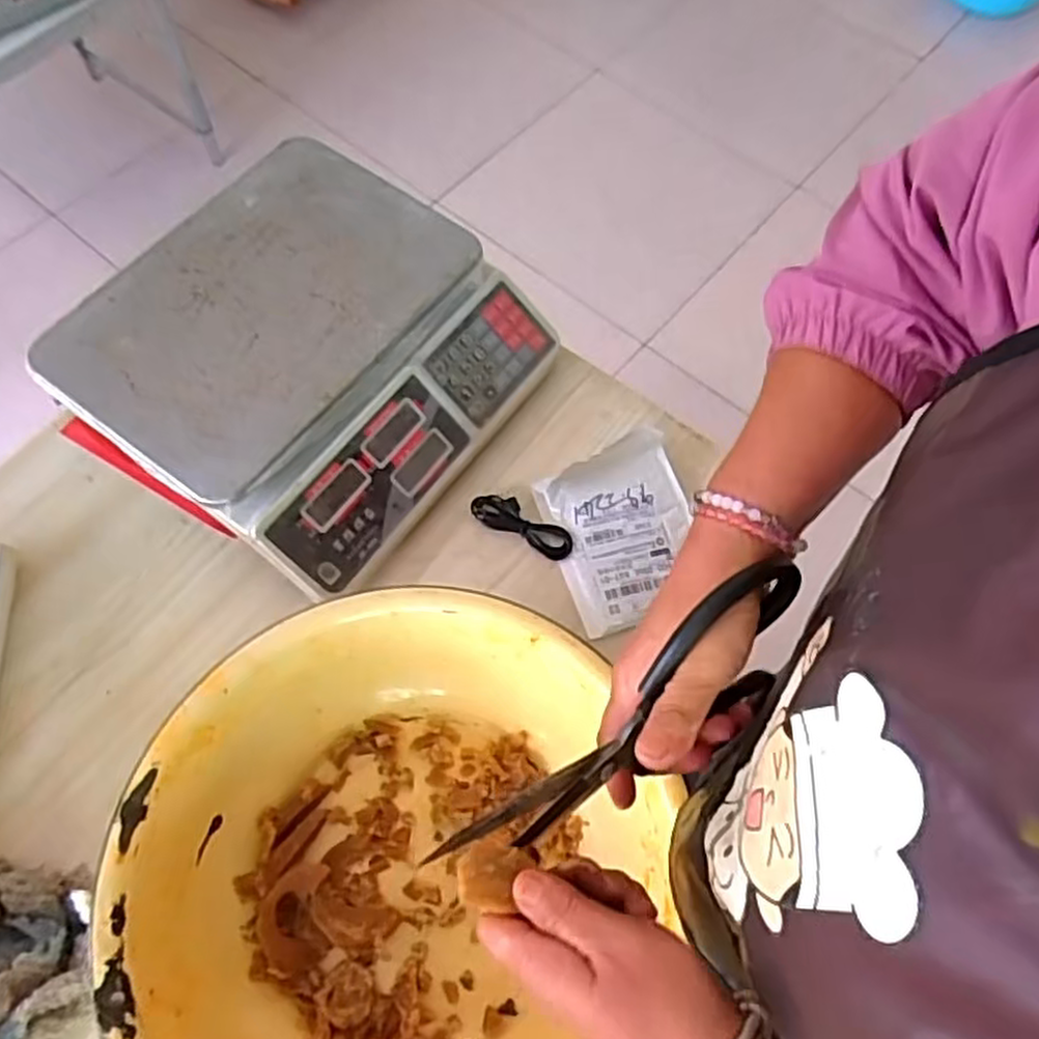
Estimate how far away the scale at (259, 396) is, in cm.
67.5
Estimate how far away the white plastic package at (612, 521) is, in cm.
66.1
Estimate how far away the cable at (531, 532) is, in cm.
66.8
